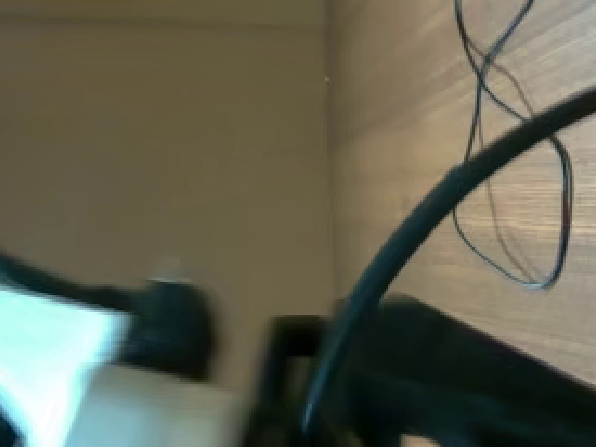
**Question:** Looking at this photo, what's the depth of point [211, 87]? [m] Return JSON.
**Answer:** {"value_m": 0.938}

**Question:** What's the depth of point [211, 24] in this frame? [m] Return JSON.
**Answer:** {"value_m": 0.931}

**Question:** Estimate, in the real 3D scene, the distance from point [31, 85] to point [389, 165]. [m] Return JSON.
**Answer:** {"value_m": 0.474}

